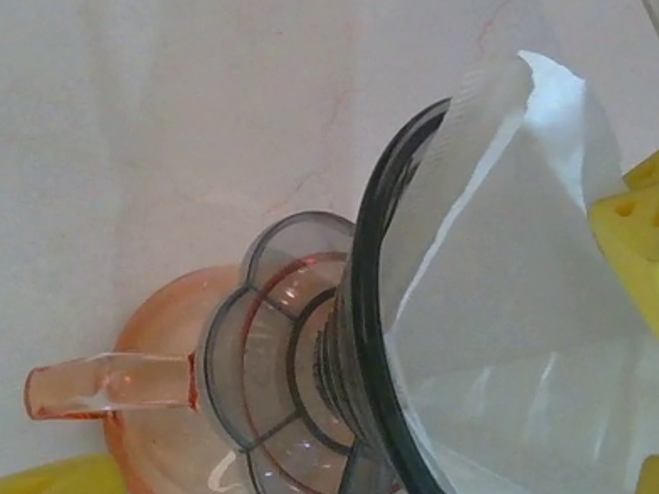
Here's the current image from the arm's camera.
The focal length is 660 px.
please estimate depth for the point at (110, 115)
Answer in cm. around 27.4cm
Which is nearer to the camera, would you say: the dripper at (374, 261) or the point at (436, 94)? the dripper at (374, 261)
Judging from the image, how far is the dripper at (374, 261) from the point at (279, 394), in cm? around 7.2cm
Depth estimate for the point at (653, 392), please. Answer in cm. around 13.6cm
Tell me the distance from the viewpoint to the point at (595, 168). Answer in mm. around 125mm
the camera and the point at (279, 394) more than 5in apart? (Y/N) Y
